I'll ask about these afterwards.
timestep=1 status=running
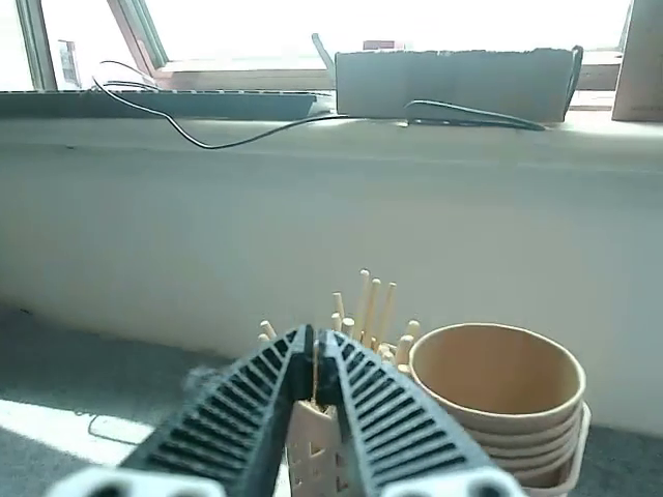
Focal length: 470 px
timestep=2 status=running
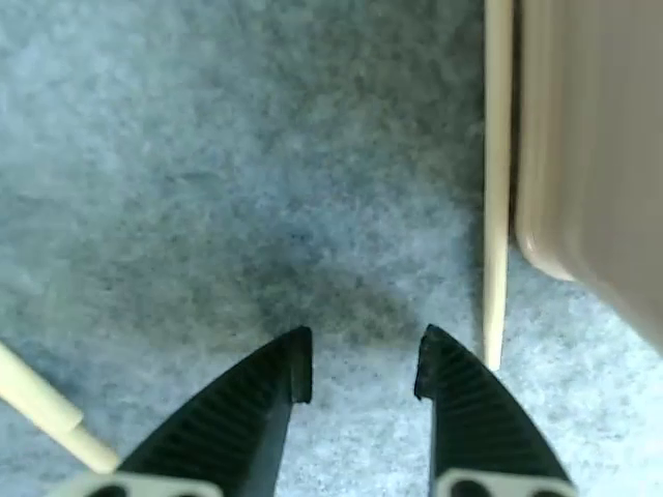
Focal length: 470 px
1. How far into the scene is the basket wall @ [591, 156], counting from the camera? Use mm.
91 mm
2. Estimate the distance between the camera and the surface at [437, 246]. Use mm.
122 mm
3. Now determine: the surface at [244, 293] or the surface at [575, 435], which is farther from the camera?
the surface at [575, 435]
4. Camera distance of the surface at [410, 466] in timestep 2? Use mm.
147 mm
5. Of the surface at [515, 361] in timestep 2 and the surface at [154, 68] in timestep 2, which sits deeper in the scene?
the surface at [515, 361] in timestep 2
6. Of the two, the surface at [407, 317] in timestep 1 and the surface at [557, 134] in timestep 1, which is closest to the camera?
the surface at [557, 134] in timestep 1
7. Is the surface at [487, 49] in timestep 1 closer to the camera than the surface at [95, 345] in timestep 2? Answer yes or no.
no
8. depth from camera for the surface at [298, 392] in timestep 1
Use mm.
116 mm
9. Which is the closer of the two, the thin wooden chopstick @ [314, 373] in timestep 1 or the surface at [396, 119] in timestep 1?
the thin wooden chopstick @ [314, 373] in timestep 1
